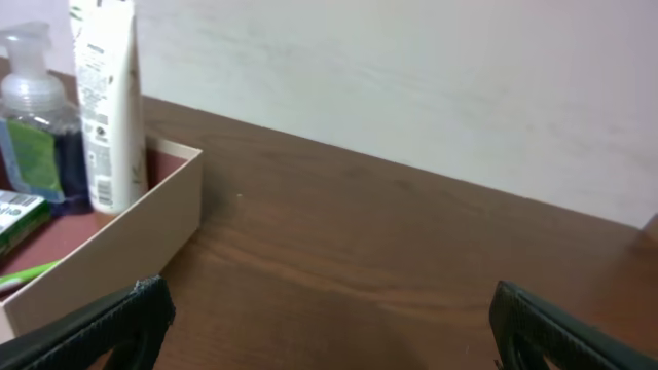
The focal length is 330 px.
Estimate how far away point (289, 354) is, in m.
0.260
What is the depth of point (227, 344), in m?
0.255
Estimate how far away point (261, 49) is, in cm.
56.0
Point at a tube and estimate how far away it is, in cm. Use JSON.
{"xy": [101, 19], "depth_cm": 23.9}
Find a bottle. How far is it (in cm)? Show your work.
Position in the image: (39, 117)
Edge pixels: (27, 22), (48, 202)
Size in pixels = √((48 - 27)² + (202 - 22)²) = 181 px
Real size ≈ 15.7 cm
Distance = focal length · real size / size in pixels = 330 · 15.7 / 181 = 28.6 cm
